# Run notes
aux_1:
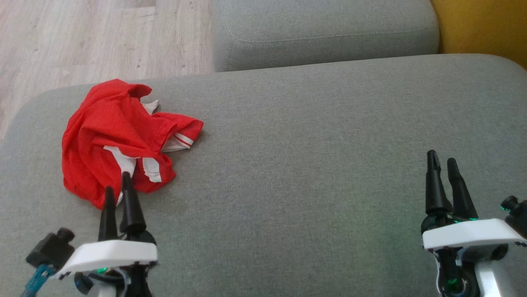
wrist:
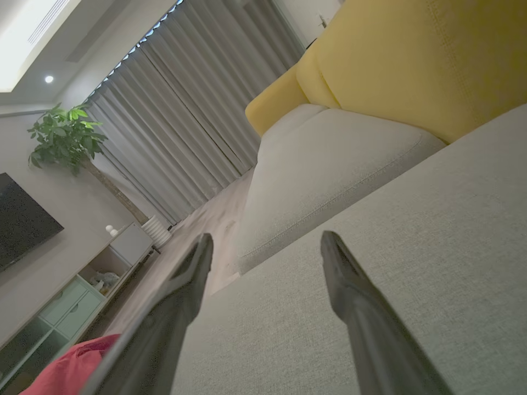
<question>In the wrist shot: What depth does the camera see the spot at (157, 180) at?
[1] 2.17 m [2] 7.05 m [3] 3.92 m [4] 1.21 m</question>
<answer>[3] 3.92 m</answer>
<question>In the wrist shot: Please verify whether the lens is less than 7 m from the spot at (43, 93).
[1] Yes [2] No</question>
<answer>[1] Yes</answer>
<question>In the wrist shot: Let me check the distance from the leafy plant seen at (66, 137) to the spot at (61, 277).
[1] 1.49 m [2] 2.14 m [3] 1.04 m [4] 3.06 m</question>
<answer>[1] 1.49 m</answer>
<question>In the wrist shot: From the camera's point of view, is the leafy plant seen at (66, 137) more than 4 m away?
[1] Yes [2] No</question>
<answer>[2] No</answer>
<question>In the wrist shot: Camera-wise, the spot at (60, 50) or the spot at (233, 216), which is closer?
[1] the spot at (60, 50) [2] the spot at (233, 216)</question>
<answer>[2] the spot at (233, 216)</answer>
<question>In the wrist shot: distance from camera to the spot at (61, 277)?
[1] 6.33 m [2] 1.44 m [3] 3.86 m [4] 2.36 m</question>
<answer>[4] 2.36 m</answer>
